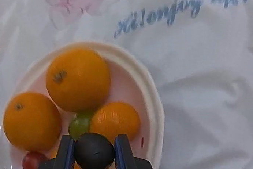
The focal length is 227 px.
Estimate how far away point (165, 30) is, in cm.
19.9
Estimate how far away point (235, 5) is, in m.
0.17
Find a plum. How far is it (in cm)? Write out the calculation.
Pixel: (94, 152)
Endpoints: (79, 166), (107, 139)
Apparent size = √((107 − 79)² + (166 − 139)²) = 39 px
Real size ≈ 2.1 cm
Depth = focal length × real size / apparent size = 227 × 2.1 / 39 = 12.2 cm
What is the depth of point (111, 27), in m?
0.24
